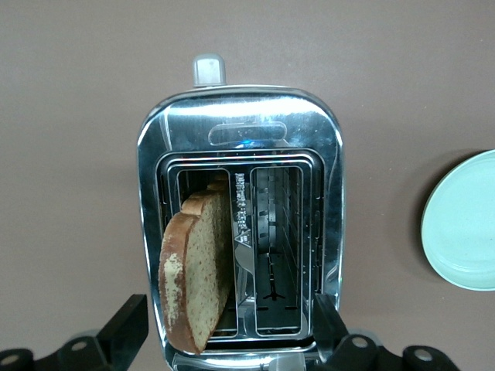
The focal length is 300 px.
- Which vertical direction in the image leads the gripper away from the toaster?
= down
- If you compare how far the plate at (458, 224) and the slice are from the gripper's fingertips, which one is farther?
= plate
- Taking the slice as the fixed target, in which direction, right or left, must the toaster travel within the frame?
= left
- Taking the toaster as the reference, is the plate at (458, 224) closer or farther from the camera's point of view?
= farther
